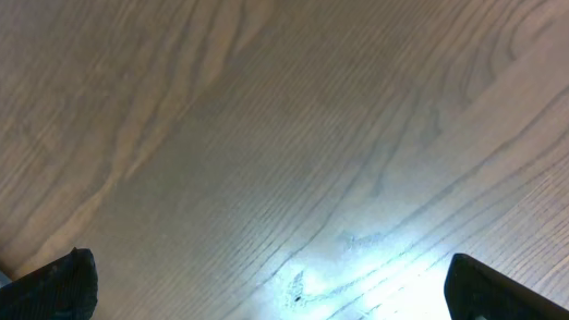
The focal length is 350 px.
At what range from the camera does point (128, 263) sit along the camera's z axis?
13.55 inches

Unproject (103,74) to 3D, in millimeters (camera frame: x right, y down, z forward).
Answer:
(-165, -78, 311)

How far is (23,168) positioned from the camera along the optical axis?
0.328 metres

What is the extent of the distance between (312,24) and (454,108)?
14.4 centimetres

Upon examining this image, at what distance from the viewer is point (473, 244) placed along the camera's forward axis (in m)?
0.337

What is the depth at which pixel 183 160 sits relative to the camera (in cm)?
32.5

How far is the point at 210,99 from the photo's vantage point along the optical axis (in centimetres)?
31.5

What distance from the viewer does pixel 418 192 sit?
32.8 cm

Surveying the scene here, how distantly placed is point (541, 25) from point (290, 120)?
0.740 feet

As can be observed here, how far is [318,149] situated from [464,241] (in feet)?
0.531

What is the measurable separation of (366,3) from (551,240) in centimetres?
27.4

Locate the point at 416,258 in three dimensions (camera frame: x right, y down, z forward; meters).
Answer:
(0.125, 0.093, 0.340)

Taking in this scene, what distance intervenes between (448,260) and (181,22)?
0.328m

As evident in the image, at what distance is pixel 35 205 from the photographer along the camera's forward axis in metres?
0.334

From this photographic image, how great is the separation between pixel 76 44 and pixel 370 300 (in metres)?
0.364

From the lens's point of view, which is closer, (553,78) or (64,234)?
(553,78)

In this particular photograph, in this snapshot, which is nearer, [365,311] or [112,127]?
[112,127]

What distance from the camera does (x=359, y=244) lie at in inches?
13.31

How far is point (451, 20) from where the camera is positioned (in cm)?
30.1

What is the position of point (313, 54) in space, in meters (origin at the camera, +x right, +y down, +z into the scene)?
(0.025, -0.092, 0.307)
